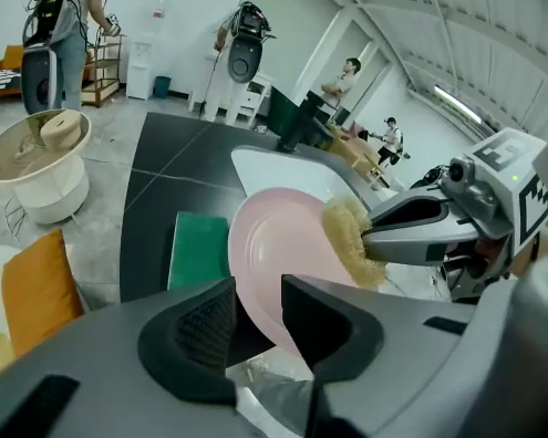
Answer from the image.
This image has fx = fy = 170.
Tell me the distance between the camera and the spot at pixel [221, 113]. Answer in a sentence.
In camera coordinates, the spot at pixel [221, 113] has a depth of 205.9 cm.
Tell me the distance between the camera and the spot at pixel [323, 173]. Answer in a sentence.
In camera coordinates, the spot at pixel [323, 173] has a depth of 52.4 cm.
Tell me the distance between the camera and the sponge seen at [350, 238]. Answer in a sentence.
In camera coordinates, the sponge seen at [350, 238] has a depth of 13.1 cm.
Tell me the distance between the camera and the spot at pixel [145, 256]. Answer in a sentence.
In camera coordinates, the spot at pixel [145, 256] has a depth of 14.2 cm.
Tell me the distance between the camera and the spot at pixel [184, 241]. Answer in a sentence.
In camera coordinates, the spot at pixel [184, 241] has a depth of 15.0 cm.
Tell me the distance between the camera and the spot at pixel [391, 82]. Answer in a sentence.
In camera coordinates, the spot at pixel [391, 82] has a depth of 296.8 cm.
